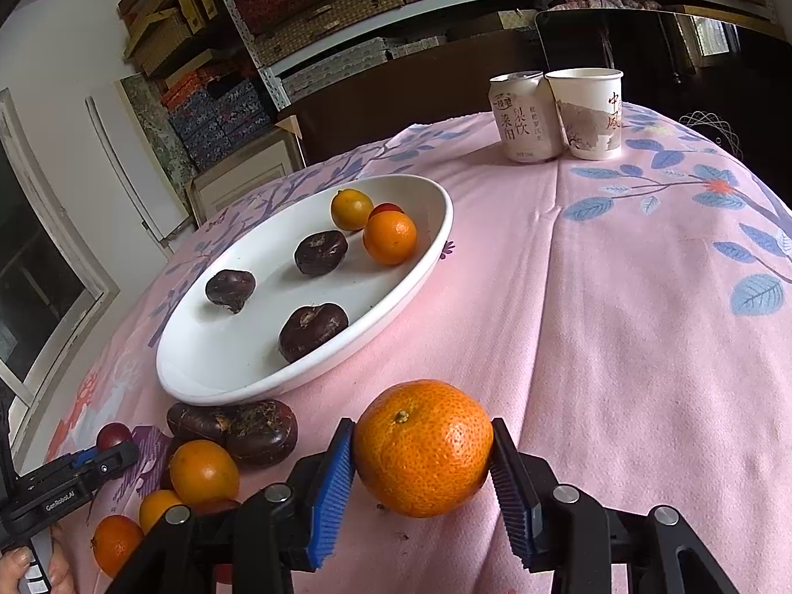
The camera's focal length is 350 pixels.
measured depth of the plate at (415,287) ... 17.5 cm
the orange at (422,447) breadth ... 4.2 cm
